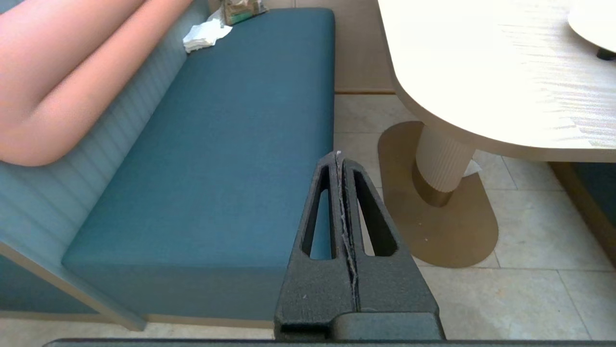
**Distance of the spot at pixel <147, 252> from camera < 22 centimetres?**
no

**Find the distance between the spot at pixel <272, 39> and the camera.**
about 109.4 centimetres

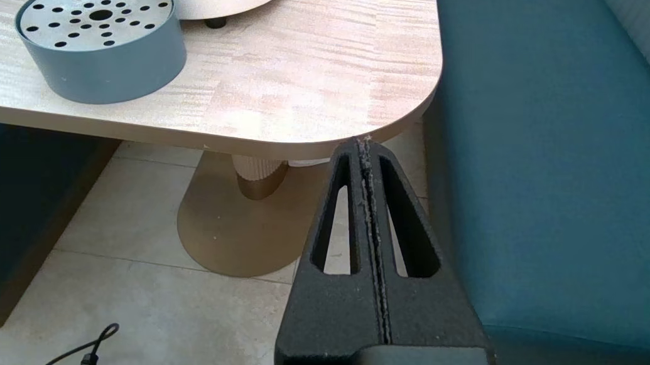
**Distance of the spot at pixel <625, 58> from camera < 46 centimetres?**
no

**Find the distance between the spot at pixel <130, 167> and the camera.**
about 124.5 centimetres

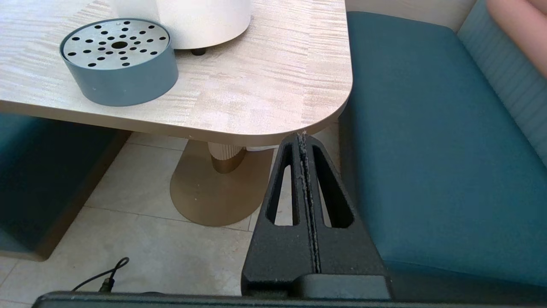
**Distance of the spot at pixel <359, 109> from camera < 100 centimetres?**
yes

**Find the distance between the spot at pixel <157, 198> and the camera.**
about 109.8 centimetres

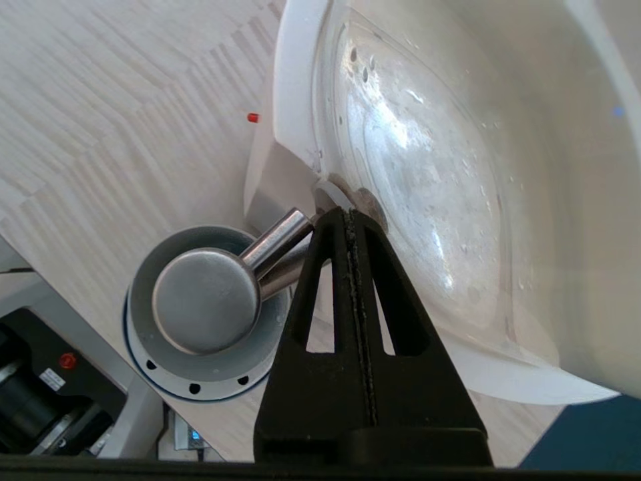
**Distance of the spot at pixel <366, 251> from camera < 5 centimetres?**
no

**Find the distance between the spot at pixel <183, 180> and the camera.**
about 36.3 centimetres

